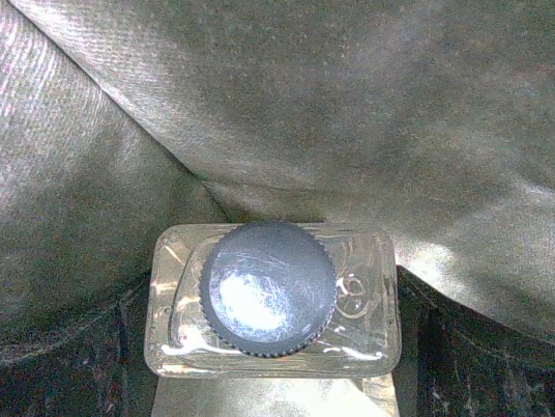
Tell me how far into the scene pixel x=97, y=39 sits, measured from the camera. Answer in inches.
Maybe 3.4 in.
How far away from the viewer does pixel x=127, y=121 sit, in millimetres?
Roughly 109 mm.
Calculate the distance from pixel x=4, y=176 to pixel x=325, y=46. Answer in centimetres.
7.0 cm or so.
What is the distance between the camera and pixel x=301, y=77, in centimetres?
I'd estimate 9.1 cm.
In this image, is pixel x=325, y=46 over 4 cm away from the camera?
yes
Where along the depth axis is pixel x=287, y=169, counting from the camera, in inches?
Depth: 5.0 in.
